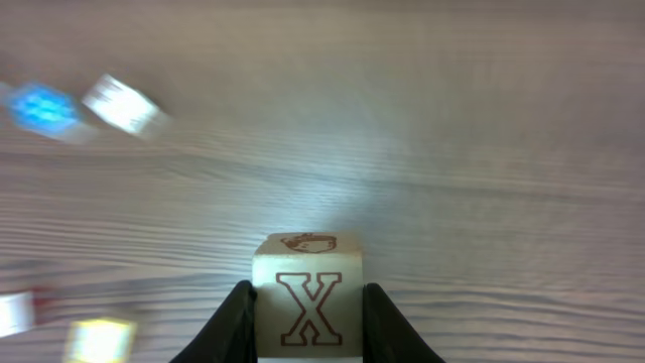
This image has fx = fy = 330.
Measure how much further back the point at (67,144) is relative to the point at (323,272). 21.1 centimetres
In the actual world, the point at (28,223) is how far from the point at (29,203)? 1.8 centimetres
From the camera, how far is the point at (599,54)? 28.7 centimetres
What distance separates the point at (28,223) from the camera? 28.8 centimetres
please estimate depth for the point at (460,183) 27.7 centimetres
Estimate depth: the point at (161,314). 27.2 centimetres
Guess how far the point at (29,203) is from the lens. 29.0 centimetres
